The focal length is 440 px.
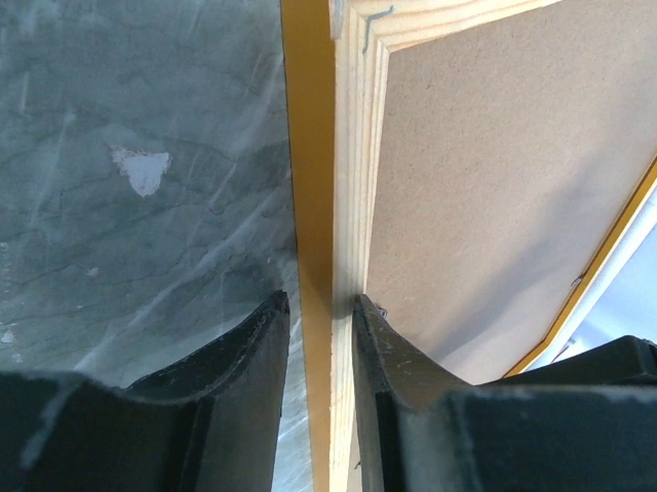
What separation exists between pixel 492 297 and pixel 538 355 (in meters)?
0.280

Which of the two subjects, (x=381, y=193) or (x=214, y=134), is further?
(x=381, y=193)

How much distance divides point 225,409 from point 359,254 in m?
0.079

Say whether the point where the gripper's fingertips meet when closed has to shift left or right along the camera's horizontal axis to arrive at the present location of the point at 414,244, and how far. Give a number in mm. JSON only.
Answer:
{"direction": "right", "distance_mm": 37}

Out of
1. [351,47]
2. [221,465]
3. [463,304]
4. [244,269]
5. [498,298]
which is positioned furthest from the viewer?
[498,298]

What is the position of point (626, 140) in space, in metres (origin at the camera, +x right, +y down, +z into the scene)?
(0.185, -0.065, 0.268)

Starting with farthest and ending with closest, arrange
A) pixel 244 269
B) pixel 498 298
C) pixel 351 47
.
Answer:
pixel 498 298 > pixel 244 269 > pixel 351 47

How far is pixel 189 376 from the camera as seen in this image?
0.078 m

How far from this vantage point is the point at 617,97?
0.716 ft

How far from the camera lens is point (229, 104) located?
99mm

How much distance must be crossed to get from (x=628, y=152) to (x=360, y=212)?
0.254m

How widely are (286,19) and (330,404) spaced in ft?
0.525

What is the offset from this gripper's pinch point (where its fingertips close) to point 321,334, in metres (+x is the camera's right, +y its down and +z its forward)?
(0.000, 0.015, 0.016)

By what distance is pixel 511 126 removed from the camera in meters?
0.167

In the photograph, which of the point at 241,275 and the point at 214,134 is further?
the point at 241,275

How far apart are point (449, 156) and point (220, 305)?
0.299 feet

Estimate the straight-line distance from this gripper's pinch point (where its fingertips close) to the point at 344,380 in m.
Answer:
0.057

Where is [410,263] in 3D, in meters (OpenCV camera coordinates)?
(0.034, 0.007, 0.184)

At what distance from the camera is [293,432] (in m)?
0.233

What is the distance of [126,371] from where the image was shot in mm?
128

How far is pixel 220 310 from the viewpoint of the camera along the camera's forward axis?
13.8cm

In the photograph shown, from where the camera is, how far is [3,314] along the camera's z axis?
0.095 metres

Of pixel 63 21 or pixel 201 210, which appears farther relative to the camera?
pixel 201 210

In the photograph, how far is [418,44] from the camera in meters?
0.110

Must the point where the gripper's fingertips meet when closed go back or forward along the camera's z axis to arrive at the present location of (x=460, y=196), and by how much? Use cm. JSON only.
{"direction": "forward", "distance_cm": 2.6}

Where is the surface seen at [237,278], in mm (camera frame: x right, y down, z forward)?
(-27, 10, 135)

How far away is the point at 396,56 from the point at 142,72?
5.9 cm
